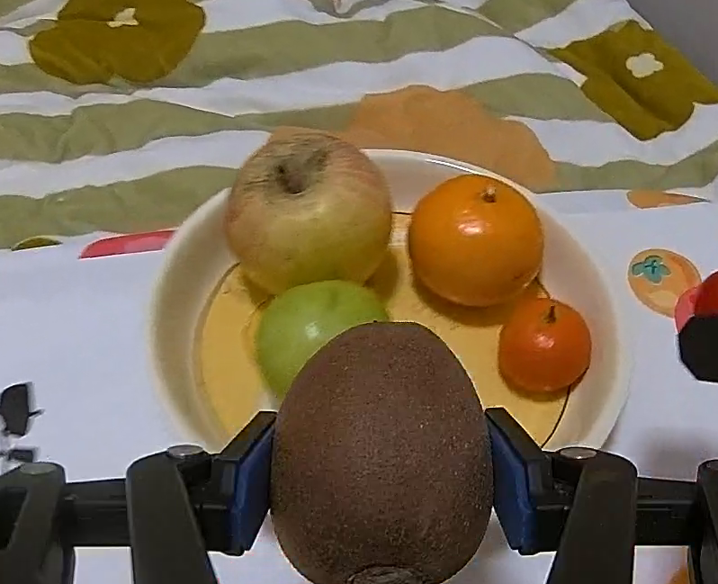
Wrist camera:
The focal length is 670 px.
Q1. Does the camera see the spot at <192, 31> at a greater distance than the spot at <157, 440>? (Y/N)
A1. Y

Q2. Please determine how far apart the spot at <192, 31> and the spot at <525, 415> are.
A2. around 68.4 cm

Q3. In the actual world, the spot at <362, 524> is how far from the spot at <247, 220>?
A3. around 16.8 cm

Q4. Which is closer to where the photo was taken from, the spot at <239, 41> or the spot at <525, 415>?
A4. the spot at <525, 415>

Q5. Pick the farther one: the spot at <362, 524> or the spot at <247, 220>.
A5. the spot at <247, 220>

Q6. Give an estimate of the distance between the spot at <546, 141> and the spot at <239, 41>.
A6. around 37.6 cm

